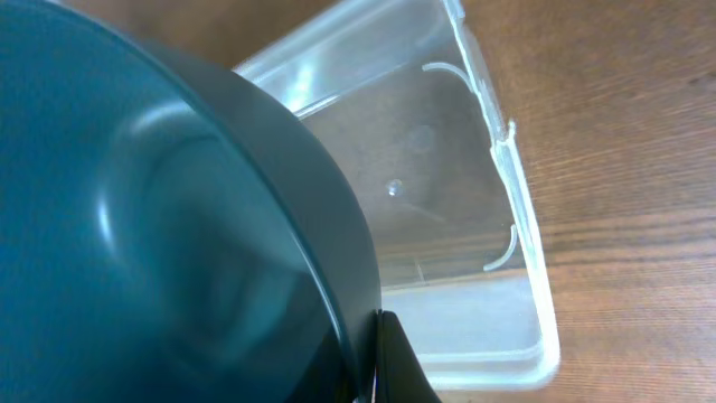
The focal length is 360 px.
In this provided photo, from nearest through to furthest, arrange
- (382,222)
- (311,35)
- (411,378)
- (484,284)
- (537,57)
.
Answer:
(411,378) → (311,35) → (537,57) → (484,284) → (382,222)

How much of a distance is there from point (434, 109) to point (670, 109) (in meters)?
0.127

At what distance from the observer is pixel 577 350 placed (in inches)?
9.48

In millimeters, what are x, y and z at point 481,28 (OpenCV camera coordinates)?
(79, -107, 225)

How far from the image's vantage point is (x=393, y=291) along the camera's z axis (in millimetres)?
298

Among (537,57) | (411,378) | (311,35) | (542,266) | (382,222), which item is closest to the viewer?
(411,378)

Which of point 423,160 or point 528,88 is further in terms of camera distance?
point 423,160

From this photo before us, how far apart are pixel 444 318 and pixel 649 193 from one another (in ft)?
0.516

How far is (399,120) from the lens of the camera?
26.3cm

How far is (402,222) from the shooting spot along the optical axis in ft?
0.916

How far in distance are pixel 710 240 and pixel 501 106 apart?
0.434 feet

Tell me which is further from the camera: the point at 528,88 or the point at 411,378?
the point at 528,88

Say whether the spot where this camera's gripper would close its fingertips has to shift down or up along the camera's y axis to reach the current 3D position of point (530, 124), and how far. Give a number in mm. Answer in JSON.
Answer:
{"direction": "up", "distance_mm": 81}

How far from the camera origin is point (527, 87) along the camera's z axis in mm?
220

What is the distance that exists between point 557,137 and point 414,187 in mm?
98

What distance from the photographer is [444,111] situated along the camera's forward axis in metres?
0.246

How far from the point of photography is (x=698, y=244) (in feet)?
0.646

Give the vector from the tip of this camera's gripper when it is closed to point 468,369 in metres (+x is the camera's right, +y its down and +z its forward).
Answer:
(0.056, 0.049, 0.084)

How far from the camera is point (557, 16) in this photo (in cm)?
20.5

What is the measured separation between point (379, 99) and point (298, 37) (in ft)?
0.338

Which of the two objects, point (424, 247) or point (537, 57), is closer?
point (537, 57)

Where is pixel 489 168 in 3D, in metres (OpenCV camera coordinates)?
(0.090, -0.021, 0.241)

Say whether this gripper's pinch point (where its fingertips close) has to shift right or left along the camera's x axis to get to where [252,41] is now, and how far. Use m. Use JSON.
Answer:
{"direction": "left", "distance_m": 0.089}

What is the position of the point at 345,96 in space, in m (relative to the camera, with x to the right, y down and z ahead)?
(-0.007, -0.080, 0.280)

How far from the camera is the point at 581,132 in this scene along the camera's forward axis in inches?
8.32

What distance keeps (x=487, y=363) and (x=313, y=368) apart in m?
0.140

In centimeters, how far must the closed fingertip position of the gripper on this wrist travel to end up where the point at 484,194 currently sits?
17.9
